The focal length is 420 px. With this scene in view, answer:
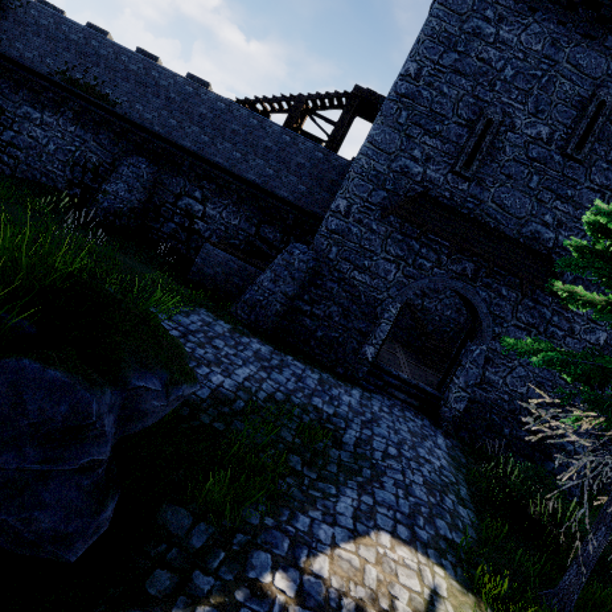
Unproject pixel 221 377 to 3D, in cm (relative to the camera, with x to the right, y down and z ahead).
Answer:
(-170, 143, 910)

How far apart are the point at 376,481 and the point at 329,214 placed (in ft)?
27.9

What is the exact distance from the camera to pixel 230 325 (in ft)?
39.8

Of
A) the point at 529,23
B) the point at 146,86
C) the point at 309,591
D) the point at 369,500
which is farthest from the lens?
the point at 146,86

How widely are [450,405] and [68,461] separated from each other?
1208cm

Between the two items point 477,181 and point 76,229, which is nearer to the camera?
point 477,181

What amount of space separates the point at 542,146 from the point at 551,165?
27.5 inches

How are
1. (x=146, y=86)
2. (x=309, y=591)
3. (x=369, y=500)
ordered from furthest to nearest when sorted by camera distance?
(x=146, y=86), (x=369, y=500), (x=309, y=591)

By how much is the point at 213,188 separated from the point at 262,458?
13.7m

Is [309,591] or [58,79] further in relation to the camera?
[58,79]

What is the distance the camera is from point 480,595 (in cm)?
631

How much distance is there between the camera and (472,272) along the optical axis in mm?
13247

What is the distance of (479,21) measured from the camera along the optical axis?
1224cm

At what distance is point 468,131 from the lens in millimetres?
12715

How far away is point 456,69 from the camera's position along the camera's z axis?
41.1 ft

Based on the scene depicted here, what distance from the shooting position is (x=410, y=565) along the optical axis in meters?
6.20

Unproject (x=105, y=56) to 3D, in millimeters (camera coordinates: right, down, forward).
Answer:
(-8271, -10393, 17356)

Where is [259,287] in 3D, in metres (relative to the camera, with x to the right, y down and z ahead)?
(-1.44, -0.65, 13.88)

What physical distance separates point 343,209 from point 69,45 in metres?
14.0

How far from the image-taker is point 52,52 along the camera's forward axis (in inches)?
695

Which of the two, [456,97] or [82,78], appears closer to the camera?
[456,97]

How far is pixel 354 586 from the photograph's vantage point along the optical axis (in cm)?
535

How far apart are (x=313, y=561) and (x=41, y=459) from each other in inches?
132
